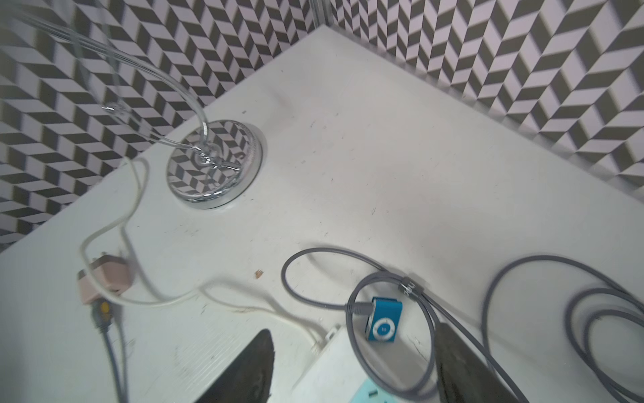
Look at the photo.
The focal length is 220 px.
Looking at the image, is the pink charger situated on the gripper's left or right? Tell me briefly. From what I can see, left.
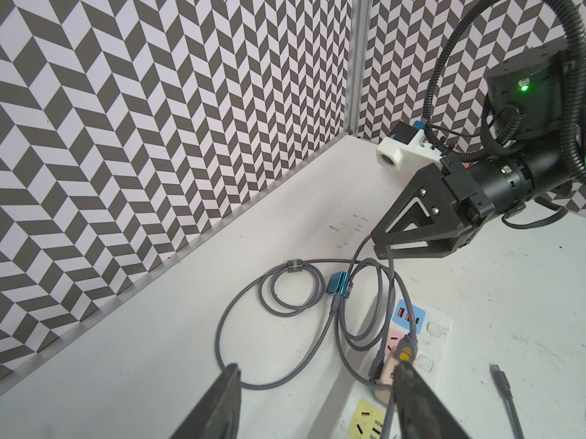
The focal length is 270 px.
Looking at the image, is the power strip at column 363, row 408 situated on the gripper's left or right? Tell me briefly. From what I can see, right.
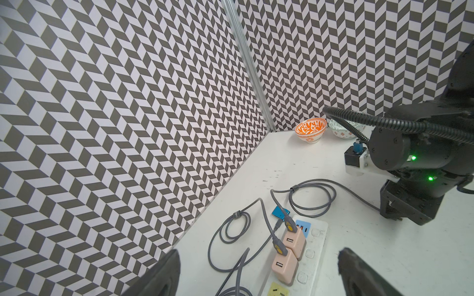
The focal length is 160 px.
Looking at the image, is the plug at column 285, row 263 situated on the gripper's left or right? Tell me briefly. From what I can see, right.
